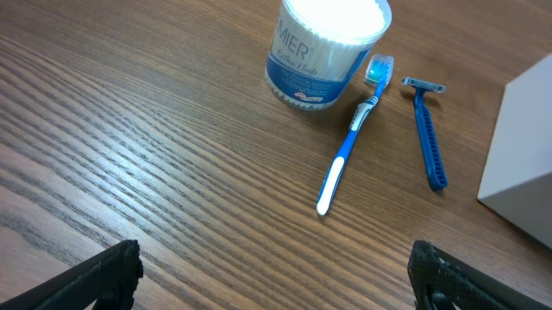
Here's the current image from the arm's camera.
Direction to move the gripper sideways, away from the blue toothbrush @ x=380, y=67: left.
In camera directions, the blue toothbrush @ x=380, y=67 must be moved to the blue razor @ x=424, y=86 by 4 centimetres right, 2 centimetres down and 1 centimetre back.
